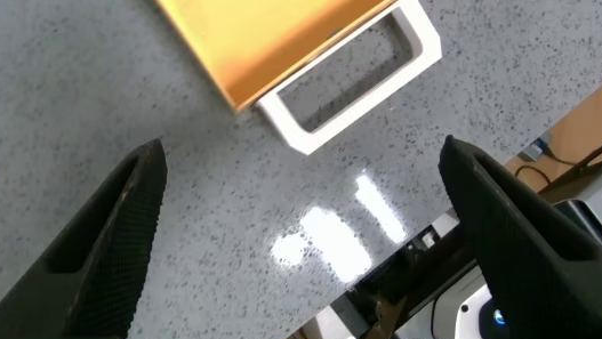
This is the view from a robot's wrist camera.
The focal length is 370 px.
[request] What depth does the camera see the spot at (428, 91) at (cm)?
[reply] About 33.2 centimeters from the camera.
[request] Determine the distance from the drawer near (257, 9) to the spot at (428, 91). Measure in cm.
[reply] Somewhere around 16.4 centimeters.
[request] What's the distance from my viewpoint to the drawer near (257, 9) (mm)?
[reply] I'd say 302 millimeters.
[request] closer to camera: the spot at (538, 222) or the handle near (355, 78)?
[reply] The spot at (538, 222) is in front.
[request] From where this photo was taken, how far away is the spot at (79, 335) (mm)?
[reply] I'd estimate 63 millimeters.
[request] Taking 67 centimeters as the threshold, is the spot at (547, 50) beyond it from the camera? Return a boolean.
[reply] False
